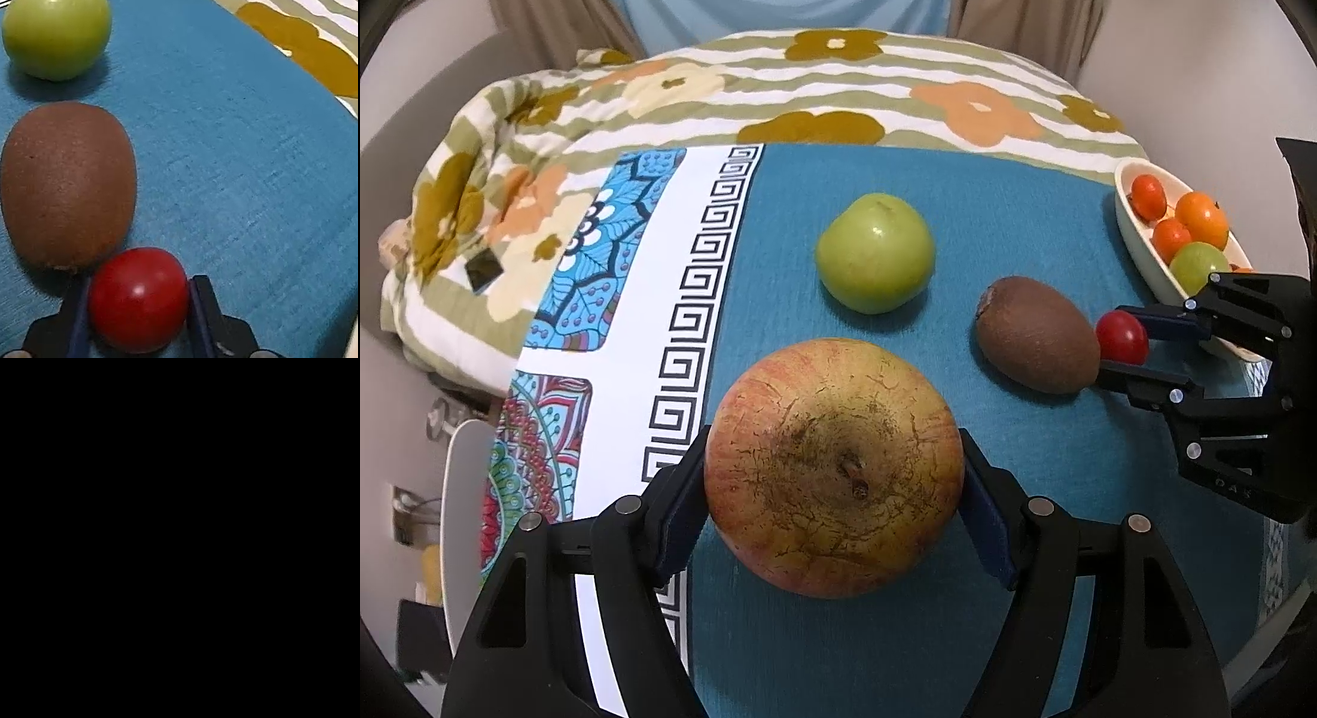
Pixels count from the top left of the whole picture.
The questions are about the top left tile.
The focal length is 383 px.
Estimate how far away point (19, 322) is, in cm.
12.2
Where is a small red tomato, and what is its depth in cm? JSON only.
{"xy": [139, 299], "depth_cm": 10.4}
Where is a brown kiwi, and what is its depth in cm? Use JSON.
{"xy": [66, 183], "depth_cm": 11.5}
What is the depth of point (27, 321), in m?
0.123
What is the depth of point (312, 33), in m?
0.560
